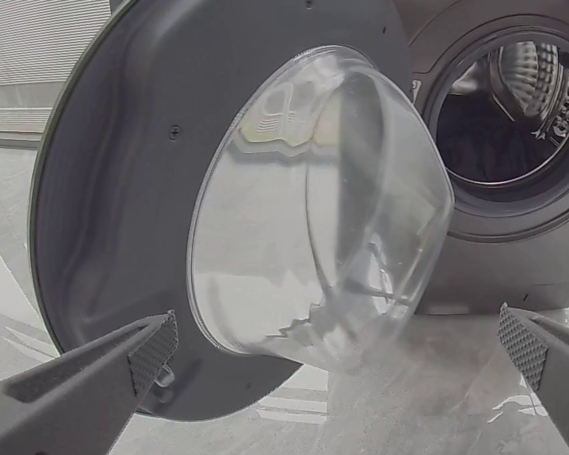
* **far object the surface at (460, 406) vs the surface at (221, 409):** The surface at (460, 406)
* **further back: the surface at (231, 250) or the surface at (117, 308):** The surface at (231, 250)
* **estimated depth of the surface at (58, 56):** 123cm
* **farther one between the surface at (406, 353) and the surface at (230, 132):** The surface at (406, 353)
